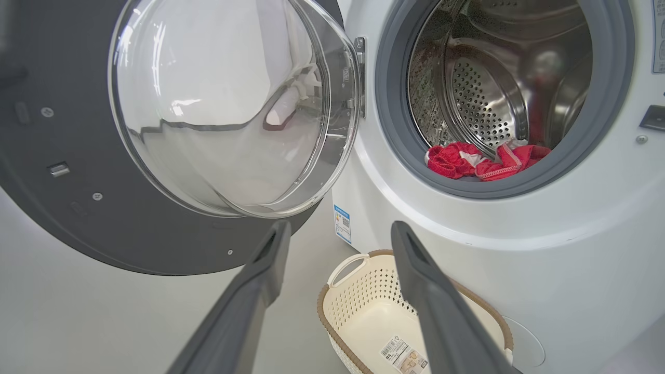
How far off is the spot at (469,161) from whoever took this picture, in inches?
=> 17.4 in
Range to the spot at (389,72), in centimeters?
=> 44.1 cm
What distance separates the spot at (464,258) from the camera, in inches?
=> 16.9 in
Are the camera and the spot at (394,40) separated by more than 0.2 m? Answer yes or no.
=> Yes
